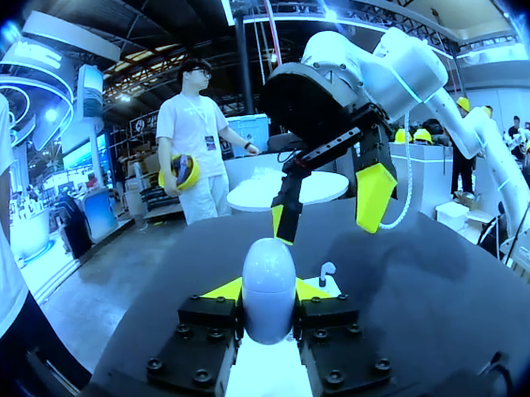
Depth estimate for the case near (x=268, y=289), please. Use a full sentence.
Along the camera's viewing axis, the case near (x=268, y=289) is 7.7 cm out.
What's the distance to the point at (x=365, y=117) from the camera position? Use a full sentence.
The distance between the lens and the point at (x=365, y=117) is 13.4 cm.
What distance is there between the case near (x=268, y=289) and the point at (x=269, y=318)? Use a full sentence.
The distance separating the case near (x=268, y=289) and the point at (x=269, y=318) is roughly 1.6 cm.
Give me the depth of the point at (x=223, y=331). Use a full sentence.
The camera sees the point at (x=223, y=331) at a depth of 6.5 cm.
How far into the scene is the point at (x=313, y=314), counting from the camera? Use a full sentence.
The point at (x=313, y=314) lies at roughly 6.9 cm from the camera.
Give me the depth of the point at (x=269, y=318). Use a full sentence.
Relative to the camera, the point at (x=269, y=318) sits at a depth of 7.8 cm.
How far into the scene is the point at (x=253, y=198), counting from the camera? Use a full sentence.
From the viewpoint of this photo, the point at (x=253, y=198) is 91.6 cm away.
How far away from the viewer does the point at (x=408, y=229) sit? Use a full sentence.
Seen from the camera, the point at (x=408, y=229) lies at a depth of 35.7 cm.
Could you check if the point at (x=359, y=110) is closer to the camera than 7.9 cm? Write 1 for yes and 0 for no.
0
